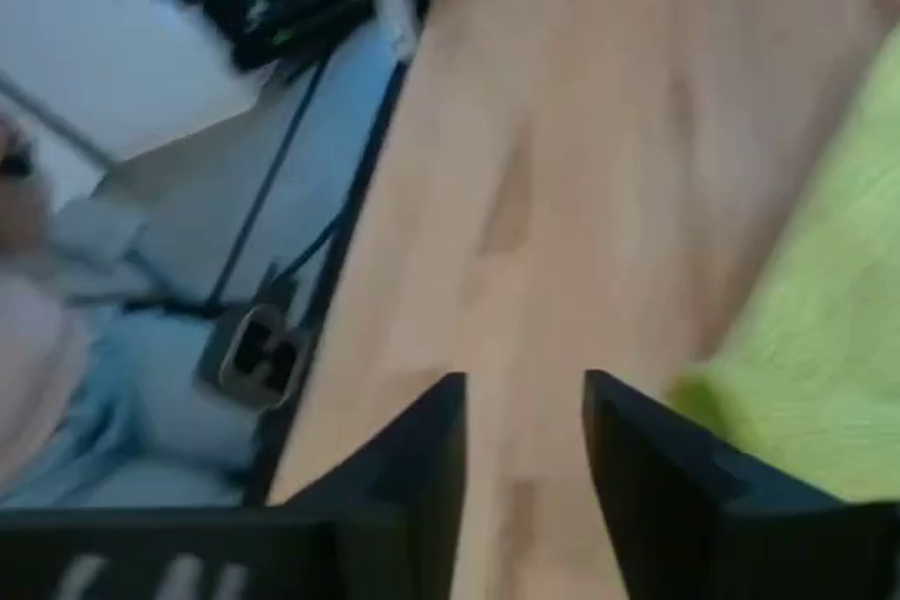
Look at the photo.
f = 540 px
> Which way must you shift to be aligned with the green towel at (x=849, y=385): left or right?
The green towel at (x=849, y=385)? right.
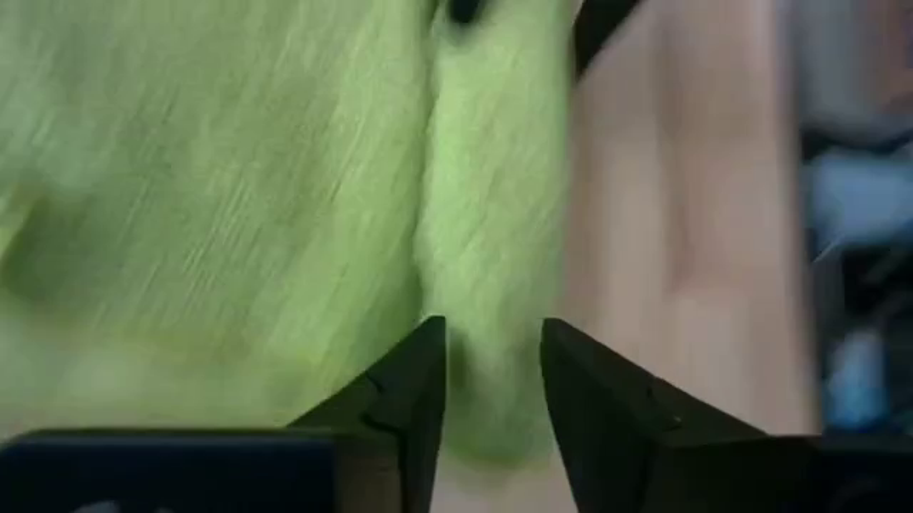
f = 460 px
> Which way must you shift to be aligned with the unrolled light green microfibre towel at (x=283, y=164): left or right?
The unrolled light green microfibre towel at (x=283, y=164)? left.
